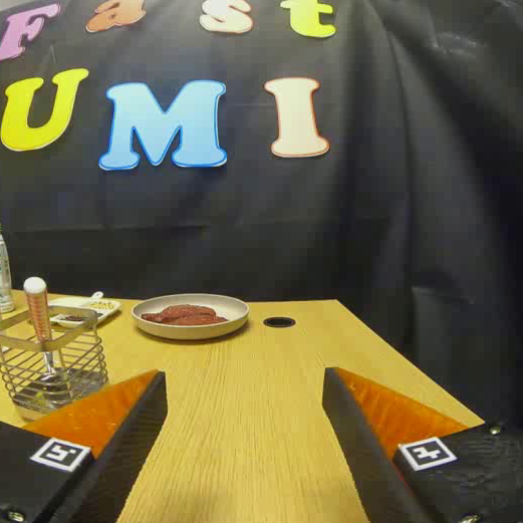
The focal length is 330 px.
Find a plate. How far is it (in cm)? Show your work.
Position in the image: (231, 308)
Edges: (133, 317), (246, 317)
Apparent size = 246 - 133 = 113 px
Physical size ~ 18.5 cm
Distance = focal length * physical size / apparent size = 330 * 18.5 / 113 = 54.0 cm
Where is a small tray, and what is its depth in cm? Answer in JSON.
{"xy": [106, 308], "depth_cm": 55.7}
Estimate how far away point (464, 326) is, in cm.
62.6
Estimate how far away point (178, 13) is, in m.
0.85
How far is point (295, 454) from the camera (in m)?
0.19
